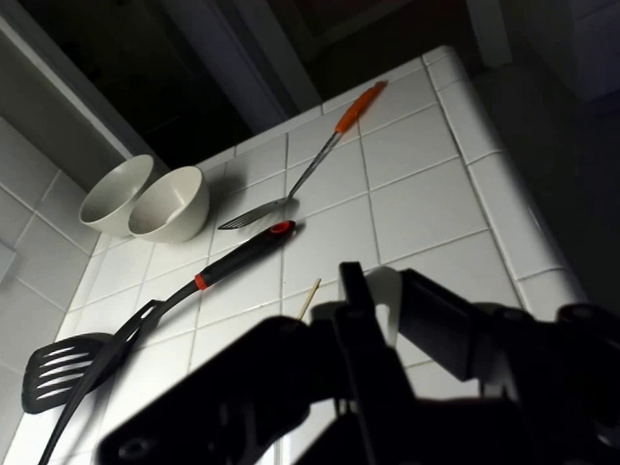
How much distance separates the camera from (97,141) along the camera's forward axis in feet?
2.910

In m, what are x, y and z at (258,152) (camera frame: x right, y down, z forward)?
(-0.081, -0.125, 0.735)

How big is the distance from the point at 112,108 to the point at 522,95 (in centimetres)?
155.5

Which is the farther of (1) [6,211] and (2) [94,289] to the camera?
(2) [94,289]

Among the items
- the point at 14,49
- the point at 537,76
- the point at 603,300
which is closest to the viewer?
the point at 14,49

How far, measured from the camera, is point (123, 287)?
67.4cm

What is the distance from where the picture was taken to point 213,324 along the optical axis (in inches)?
20.62

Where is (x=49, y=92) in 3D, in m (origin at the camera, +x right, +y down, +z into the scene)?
(-0.451, -0.242, 0.810)

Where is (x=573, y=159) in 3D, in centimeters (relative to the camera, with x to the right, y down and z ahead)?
(84.4, -23.6, 154.6)

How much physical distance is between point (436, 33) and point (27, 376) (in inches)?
91.76

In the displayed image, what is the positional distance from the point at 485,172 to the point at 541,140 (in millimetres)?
1373

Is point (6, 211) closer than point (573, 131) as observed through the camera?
Yes

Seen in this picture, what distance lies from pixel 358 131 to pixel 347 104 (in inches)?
3.17

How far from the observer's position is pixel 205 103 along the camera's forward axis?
2.844 m

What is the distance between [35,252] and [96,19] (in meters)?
2.301

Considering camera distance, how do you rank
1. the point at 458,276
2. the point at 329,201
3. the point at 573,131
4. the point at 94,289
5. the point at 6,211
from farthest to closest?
the point at 573,131 > the point at 94,289 > the point at 6,211 > the point at 329,201 > the point at 458,276

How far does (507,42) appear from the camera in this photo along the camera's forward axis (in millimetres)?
1863

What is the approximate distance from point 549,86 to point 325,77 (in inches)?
47.11

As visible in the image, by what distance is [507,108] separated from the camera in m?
1.855

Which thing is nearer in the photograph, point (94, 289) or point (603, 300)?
point (94, 289)

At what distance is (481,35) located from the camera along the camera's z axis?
1897 mm

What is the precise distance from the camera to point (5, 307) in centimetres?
61.2

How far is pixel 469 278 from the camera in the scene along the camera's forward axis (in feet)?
1.322
